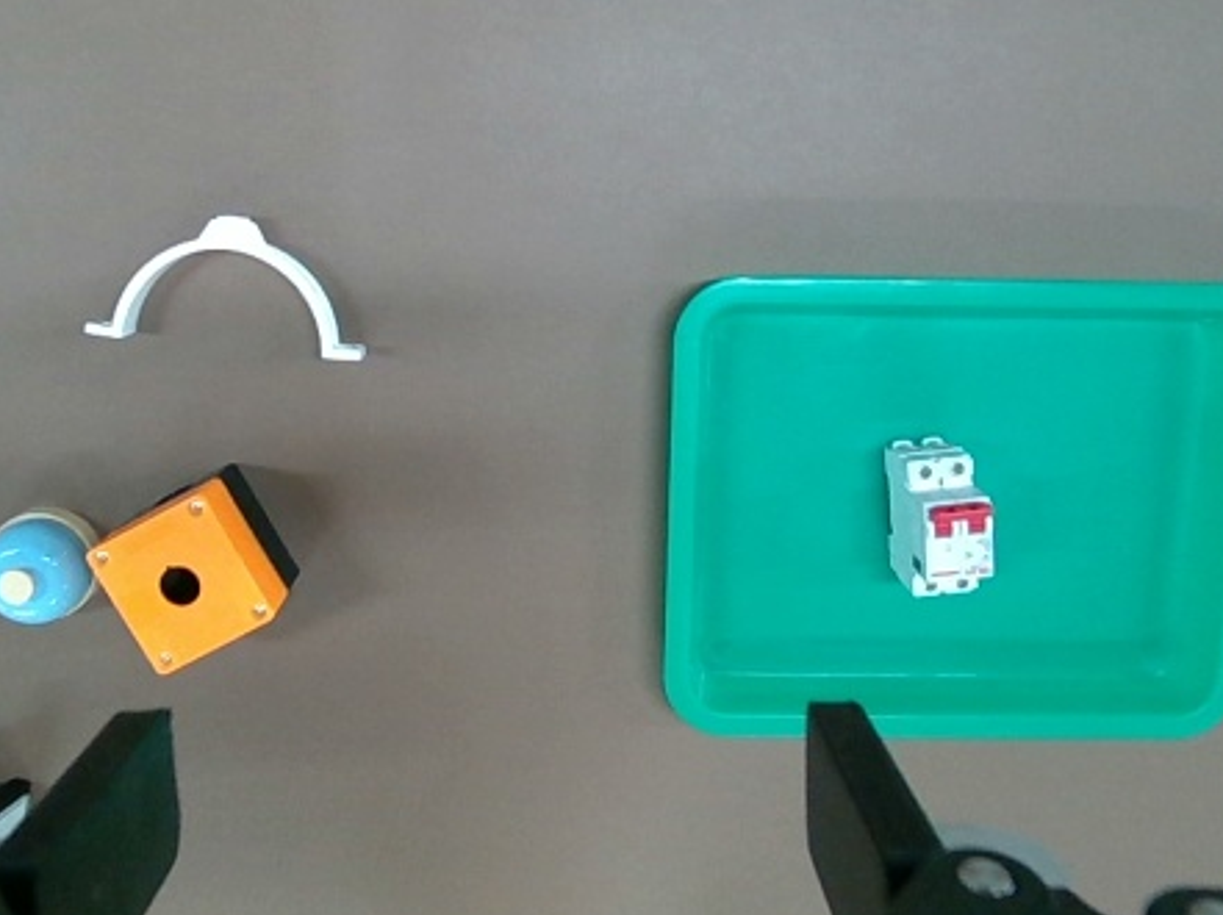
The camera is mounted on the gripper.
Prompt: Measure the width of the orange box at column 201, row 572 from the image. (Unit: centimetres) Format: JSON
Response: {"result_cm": 9}

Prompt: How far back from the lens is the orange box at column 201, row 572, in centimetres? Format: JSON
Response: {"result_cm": 56}

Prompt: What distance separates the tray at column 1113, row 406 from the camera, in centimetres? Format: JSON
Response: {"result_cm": 61}

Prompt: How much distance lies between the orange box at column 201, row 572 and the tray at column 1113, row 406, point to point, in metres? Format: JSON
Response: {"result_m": 0.51}

